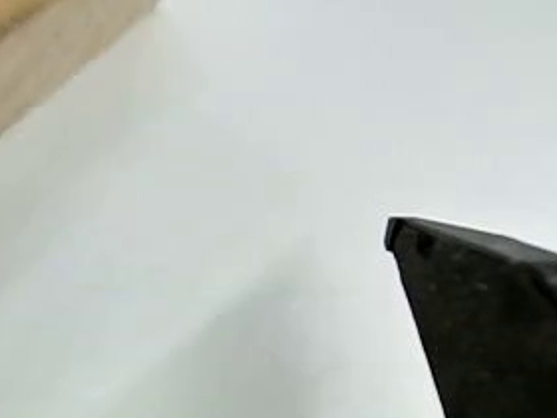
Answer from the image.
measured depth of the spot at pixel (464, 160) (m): 0.17
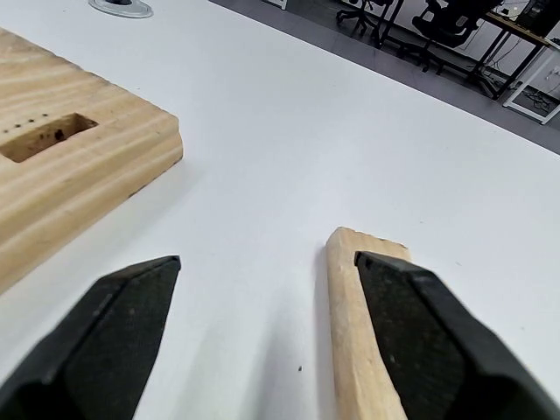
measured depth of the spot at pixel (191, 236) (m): 0.13
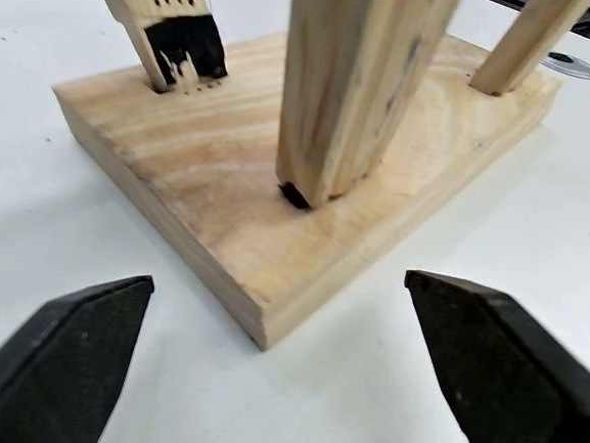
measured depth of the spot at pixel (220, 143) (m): 0.14
